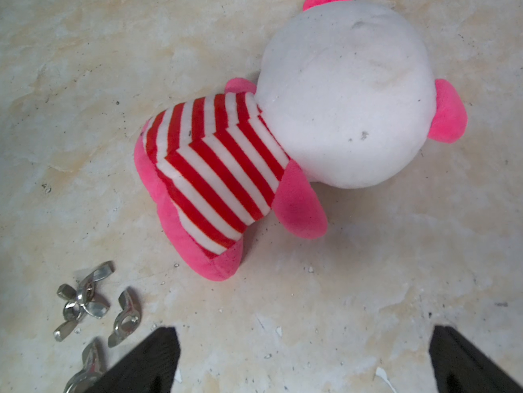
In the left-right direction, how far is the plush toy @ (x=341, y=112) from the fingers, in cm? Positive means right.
2.3

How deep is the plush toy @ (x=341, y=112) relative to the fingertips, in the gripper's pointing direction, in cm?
7.7

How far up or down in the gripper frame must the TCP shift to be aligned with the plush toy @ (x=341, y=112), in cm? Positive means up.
5.9

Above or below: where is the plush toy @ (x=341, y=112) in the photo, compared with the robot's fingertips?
above

